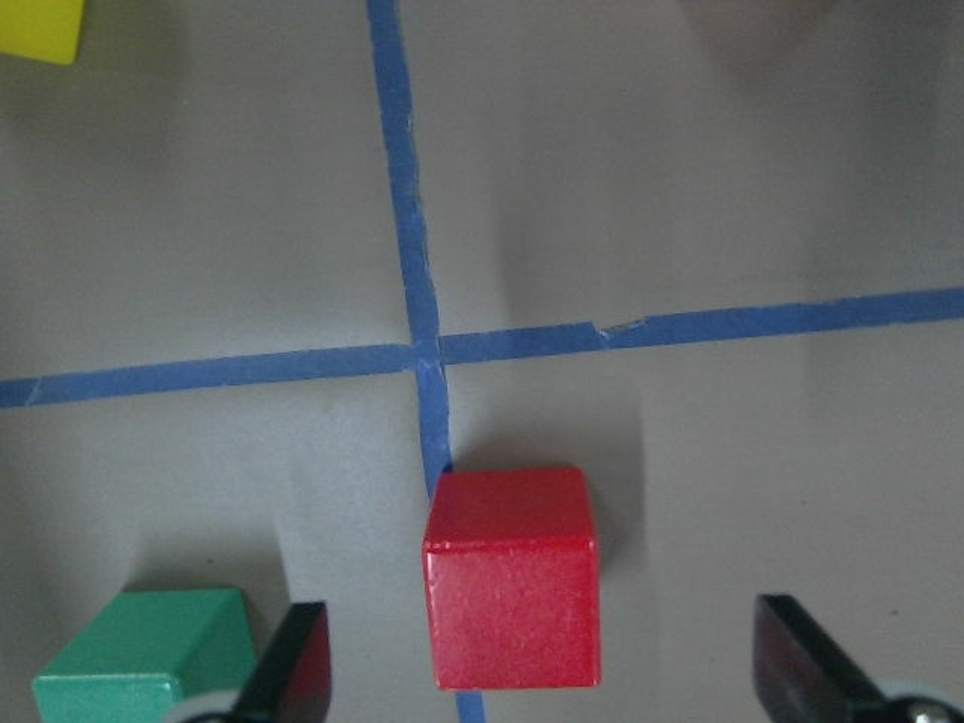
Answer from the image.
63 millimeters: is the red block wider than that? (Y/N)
N
